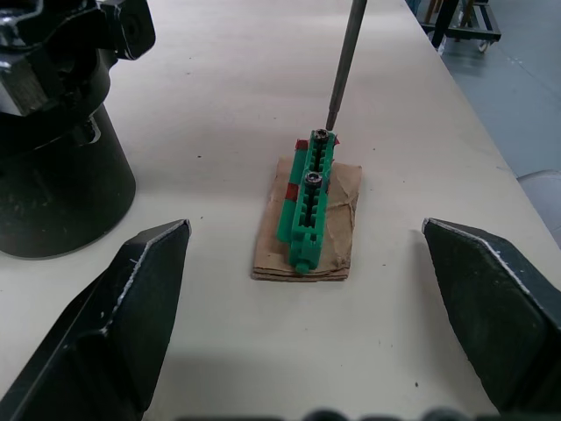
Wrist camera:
The small green-and-tan block at pixel (x=310, y=198) appears at a camera distance of 10.7cm.
The surface at (x=110, y=295) appears at a camera distance of 6.3cm.
The surface at (x=494, y=289) appears at a camera distance of 6.8cm.
